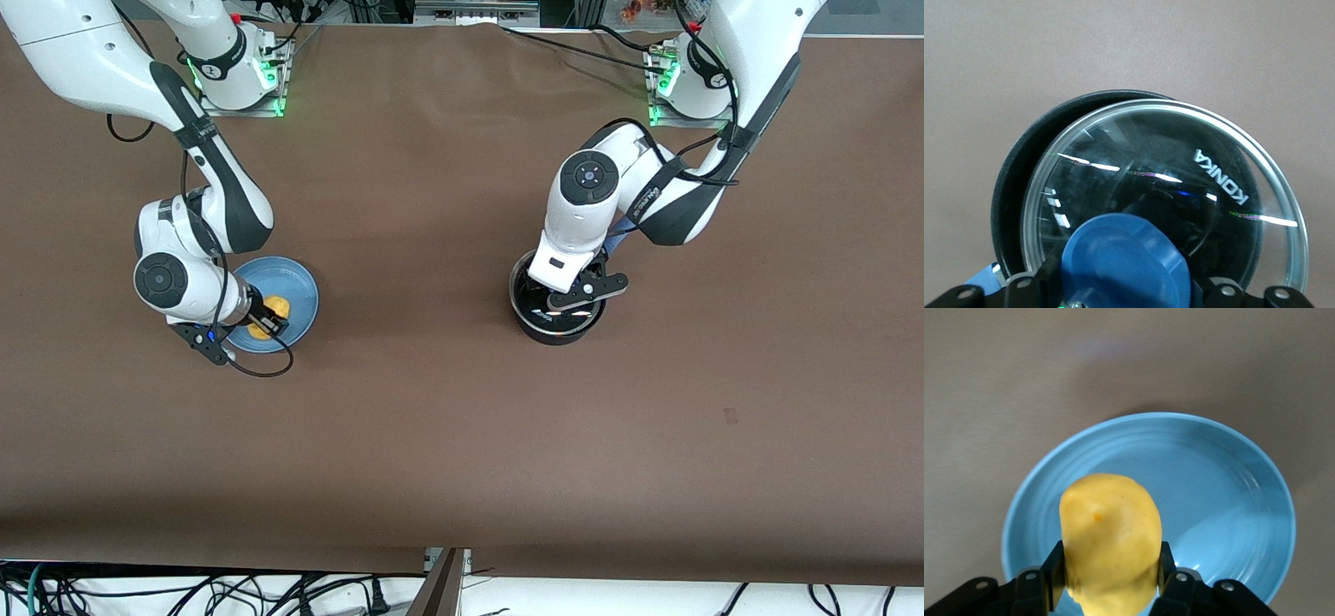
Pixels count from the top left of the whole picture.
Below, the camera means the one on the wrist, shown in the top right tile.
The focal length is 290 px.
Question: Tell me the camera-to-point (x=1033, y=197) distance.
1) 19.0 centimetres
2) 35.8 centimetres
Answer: 1) 19.0 centimetres

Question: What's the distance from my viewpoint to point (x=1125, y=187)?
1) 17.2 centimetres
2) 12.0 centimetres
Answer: 1) 17.2 centimetres

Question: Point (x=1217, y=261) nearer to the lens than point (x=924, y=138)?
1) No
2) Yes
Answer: 2) Yes

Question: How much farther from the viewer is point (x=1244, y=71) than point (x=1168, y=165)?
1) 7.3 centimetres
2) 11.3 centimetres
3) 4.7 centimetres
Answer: 1) 7.3 centimetres

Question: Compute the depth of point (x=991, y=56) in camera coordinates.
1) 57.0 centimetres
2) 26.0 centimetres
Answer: 2) 26.0 centimetres

